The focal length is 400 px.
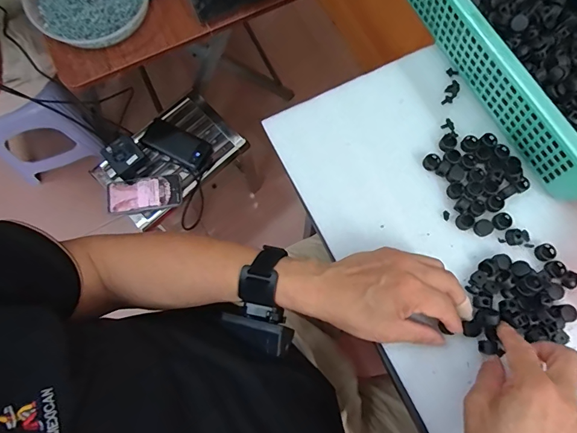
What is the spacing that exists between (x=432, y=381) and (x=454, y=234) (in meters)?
0.147

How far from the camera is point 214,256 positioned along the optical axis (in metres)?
0.394

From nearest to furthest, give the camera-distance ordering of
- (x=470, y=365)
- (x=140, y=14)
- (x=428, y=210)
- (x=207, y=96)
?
(x=470, y=365) < (x=428, y=210) < (x=140, y=14) < (x=207, y=96)

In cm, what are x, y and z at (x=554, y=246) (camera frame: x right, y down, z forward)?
(26.8, 3.0, 40.4)

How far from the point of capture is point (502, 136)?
43.5 centimetres

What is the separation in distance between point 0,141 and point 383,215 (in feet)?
3.598

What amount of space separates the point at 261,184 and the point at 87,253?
89.2 centimetres

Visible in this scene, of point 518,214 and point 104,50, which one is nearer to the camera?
point 518,214

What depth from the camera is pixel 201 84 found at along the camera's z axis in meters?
1.016

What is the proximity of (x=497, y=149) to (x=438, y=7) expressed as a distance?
0.167 m

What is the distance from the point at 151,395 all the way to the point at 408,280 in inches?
8.36

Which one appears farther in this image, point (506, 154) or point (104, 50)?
point (104, 50)

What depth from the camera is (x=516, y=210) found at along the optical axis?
0.417m

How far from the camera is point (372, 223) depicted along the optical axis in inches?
16.75

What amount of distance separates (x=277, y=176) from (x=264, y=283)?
0.897 meters

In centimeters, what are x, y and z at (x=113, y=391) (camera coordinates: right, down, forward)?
(-11.0, 11.0, 25.4)

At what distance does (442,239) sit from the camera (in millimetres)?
416

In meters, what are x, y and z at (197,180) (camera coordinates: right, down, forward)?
(-0.212, -0.085, 0.933)

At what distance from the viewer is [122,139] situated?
913mm

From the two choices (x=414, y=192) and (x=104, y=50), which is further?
(x=104, y=50)

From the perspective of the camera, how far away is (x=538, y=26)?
0.447 metres

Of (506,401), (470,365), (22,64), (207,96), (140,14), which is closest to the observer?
(506,401)

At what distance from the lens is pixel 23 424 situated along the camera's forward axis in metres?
0.213
